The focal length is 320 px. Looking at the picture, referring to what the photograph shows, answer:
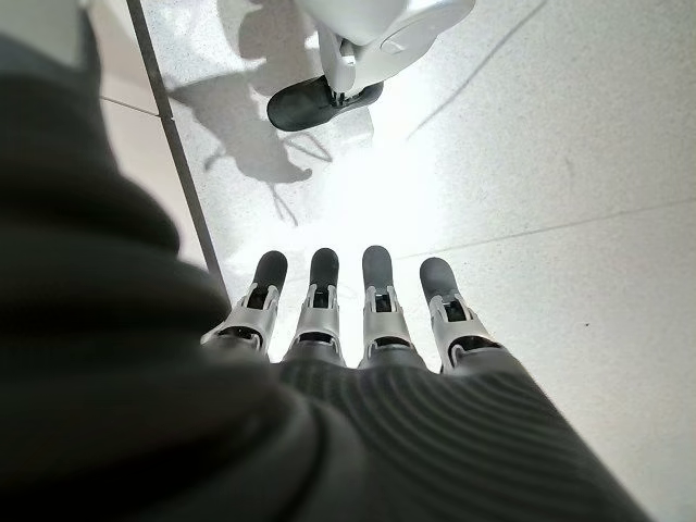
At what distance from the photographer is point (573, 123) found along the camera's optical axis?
1.685 ft

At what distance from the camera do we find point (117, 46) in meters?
0.372

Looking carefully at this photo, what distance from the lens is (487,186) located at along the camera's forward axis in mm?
547

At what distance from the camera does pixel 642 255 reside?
0.566m

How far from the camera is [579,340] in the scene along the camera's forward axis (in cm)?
61.4

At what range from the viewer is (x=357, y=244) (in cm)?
58.0

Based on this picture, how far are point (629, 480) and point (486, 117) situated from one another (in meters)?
0.851

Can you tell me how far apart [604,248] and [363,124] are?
47.8 cm

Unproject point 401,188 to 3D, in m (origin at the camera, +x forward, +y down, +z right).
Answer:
(0.552, -0.129, 0.140)

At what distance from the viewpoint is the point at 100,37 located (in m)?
0.344

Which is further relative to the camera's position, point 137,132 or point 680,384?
point 680,384

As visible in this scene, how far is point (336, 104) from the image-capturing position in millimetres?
475

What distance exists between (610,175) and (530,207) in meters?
0.136

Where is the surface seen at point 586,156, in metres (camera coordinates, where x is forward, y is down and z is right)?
(0.526, -0.178, 0.439)

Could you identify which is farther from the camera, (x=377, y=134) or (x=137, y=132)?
(x=377, y=134)

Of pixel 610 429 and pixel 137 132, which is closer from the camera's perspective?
pixel 137 132

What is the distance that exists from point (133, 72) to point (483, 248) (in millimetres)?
591

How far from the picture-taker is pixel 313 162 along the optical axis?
543 millimetres

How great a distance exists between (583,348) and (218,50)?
2.753 feet

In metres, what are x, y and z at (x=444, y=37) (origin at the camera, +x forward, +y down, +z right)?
(0.488, -0.345, 0.188)

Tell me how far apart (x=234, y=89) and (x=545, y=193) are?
1.786ft
